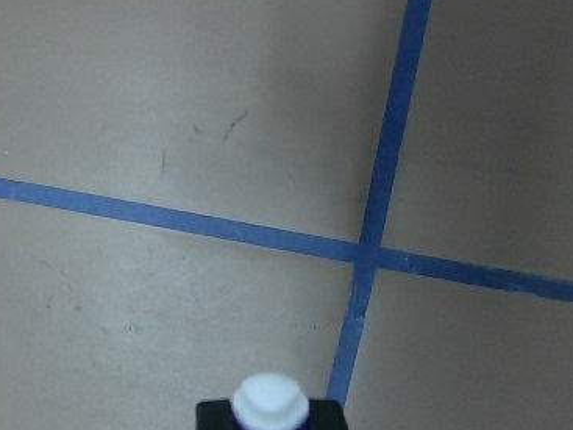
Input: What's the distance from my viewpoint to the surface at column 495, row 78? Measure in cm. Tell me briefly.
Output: 32.1 centimeters.
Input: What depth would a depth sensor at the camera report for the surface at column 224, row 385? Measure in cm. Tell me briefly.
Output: The surface at column 224, row 385 sits about 36.3 centimeters away.
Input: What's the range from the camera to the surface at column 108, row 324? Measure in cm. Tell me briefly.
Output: Depth: 35.5 centimeters.
